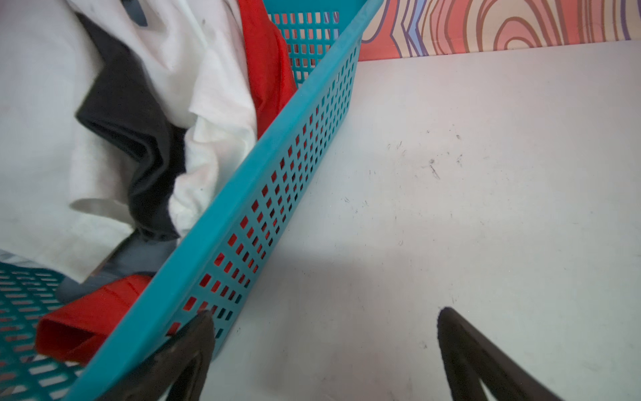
Q: Using depth, how far is the point at (392, 67) from the point at (312, 259)? Answer in inches. Digits only.
A: 11.3
Q: Using depth, how far is the point at (415, 116) from the point at (497, 28)? Answer in inches. Digits only.
A: 8.1
Q: Using depth, how far is the point at (309, 314) from the point at (482, 273)? Answer in inches. Digits only.
A: 4.9
Q: Checking: how far is the point at (497, 28) from my camera right now? Answer in inches. Digits only.
A: 12.6
